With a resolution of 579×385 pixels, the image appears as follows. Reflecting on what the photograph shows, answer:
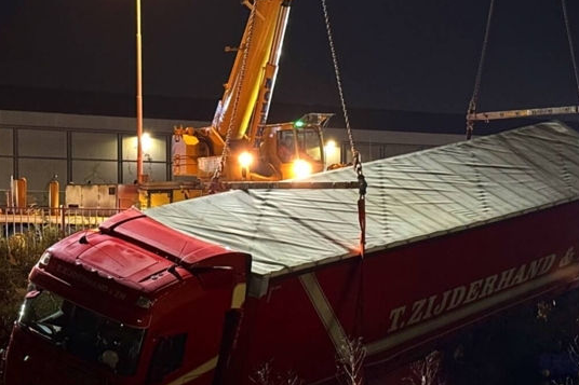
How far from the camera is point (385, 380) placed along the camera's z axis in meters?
12.3

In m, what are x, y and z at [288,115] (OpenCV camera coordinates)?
(-0.01, -3.40, 46.02)

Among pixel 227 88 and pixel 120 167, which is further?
pixel 120 167

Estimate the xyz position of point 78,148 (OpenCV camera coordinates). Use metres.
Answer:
(-8.45, -1.76, 41.93)

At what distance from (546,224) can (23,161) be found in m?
30.1

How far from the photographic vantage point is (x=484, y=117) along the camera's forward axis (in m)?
15.4

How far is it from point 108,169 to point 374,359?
105 feet

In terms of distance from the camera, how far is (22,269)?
16.0 m

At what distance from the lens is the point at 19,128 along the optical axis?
40.3m

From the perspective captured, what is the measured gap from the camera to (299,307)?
10.9 meters

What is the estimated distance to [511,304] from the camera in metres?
13.8

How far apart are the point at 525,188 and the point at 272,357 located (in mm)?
5229

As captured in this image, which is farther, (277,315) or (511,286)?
(511,286)

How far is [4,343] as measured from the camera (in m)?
14.4

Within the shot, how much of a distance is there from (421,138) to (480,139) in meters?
32.0

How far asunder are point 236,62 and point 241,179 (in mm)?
2359

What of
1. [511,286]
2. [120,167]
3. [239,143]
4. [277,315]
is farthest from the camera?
[120,167]

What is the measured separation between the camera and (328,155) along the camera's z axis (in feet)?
74.7

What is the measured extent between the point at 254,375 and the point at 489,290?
13.2 feet

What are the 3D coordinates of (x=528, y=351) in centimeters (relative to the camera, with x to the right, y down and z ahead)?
(354, 235, 1498)

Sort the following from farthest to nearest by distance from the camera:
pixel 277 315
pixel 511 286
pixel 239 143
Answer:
1. pixel 239 143
2. pixel 511 286
3. pixel 277 315

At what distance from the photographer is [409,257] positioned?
39.2 ft

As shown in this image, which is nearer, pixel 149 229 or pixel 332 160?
pixel 149 229
